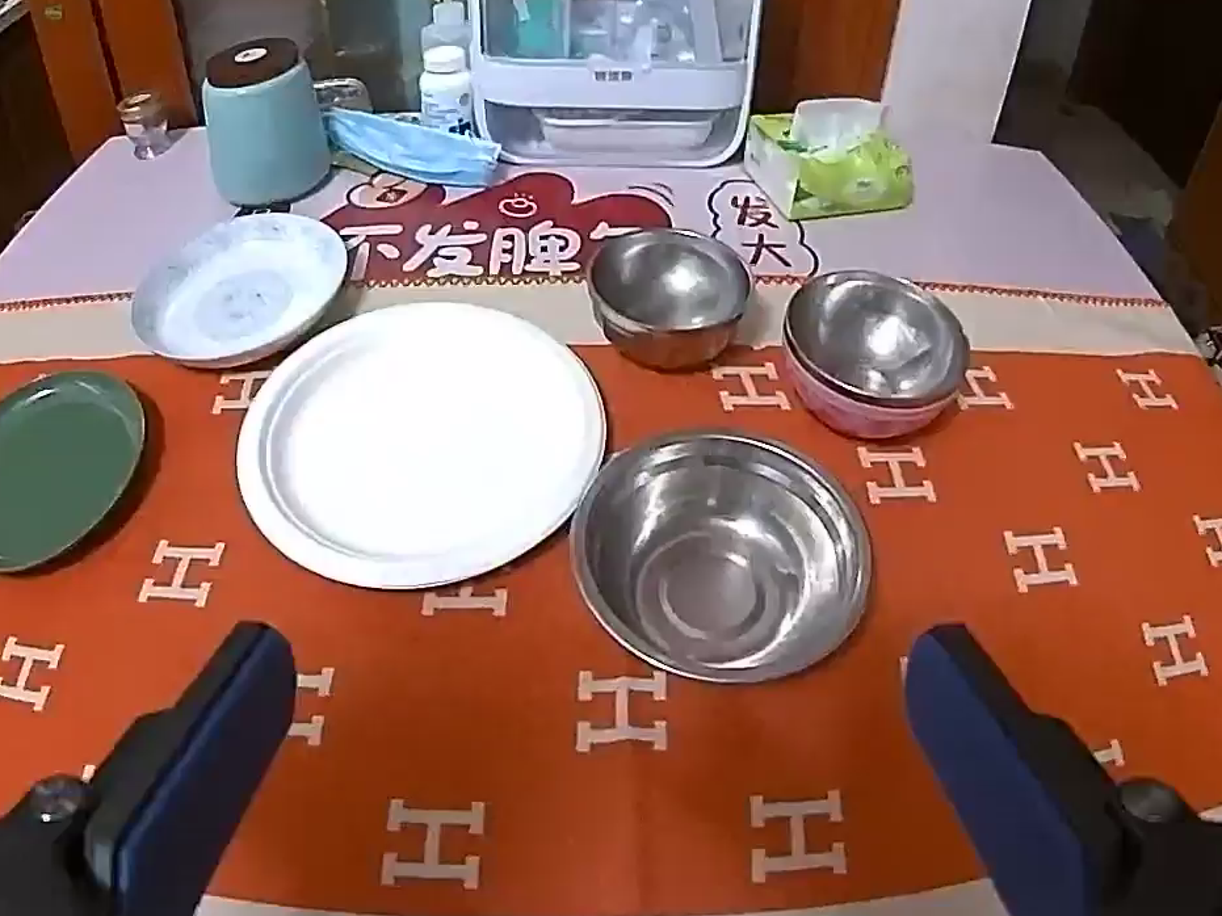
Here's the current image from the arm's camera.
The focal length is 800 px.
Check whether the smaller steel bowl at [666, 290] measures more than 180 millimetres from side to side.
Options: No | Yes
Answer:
No
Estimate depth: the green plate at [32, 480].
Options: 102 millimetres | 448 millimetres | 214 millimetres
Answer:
448 millimetres
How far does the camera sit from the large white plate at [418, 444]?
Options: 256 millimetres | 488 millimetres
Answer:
488 millimetres
